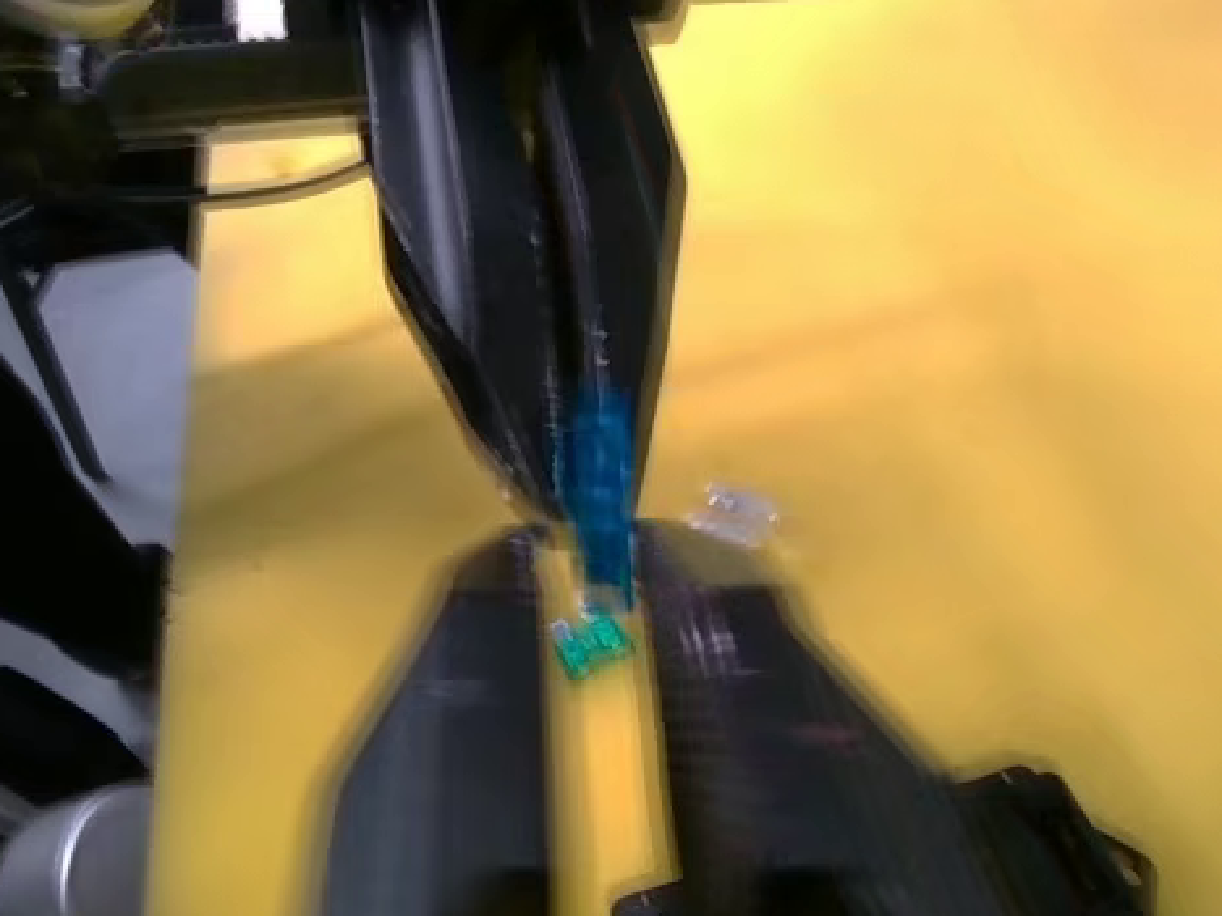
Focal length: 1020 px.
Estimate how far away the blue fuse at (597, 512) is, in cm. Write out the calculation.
Real size: about 2.0 cm
Edges: (597, 391), (597, 608)
Apparent size = 608 - 391 = 217 px
Depth = focal length * real size / apparent size = 1020 * 2.0 / 217 = 9.4 cm
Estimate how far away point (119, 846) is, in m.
0.407
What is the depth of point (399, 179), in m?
0.109
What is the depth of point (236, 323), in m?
0.374
